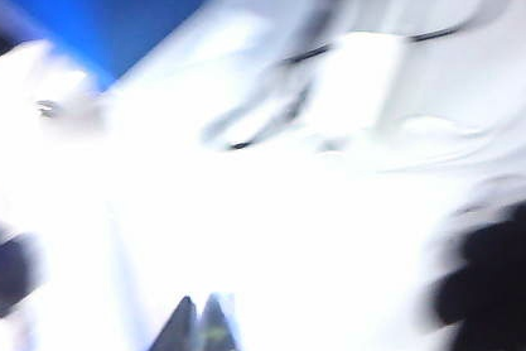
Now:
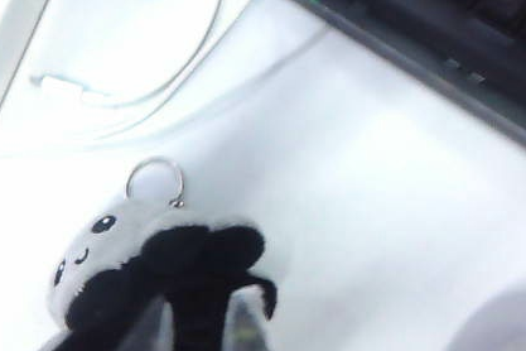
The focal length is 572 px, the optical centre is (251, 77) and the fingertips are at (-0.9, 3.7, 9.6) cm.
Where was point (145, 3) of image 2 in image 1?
[495, 58]
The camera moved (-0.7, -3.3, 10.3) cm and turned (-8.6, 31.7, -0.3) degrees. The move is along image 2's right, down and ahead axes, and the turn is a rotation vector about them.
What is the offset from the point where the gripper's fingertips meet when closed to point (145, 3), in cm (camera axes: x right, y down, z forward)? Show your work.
In image 1: (495, 58)
Lens distortion: small
Without the rotation = (495, 58) rotated by (8.6, -31.7, 0.3) degrees = (165, -26)
Disparity in y = -26 − 3 = -29 px
Pixels from centre = -26 − 77 = -103 px
Depth = (focal length × move down − pixels from centre × move ahead) ÷ disparity = (572 × (-3.3) − (-103) × 10.3) ÷ (-29) = (-1887.6 − (-1060.9)) ÷ (-29) = -826.7 ÷ (-29) = 28.5 cm
Right of the camera = (x − centre x) × depth ÷ focal length = (145 − 251) × 28.5 ÷ 572 = -5.3 cm
Down from the camera = (y − centre y) × depth ÷ focal length = (3 − 77) × 28.5 ÷ 572 = -3.7 cm
Offset = (right, down, depth) − fingertips = (-5.3, -3.7, 28.5) − (-0.9, 3.7, 9.6) = (-4.4, -7.4, 18.9) cm
Between the fingers? no
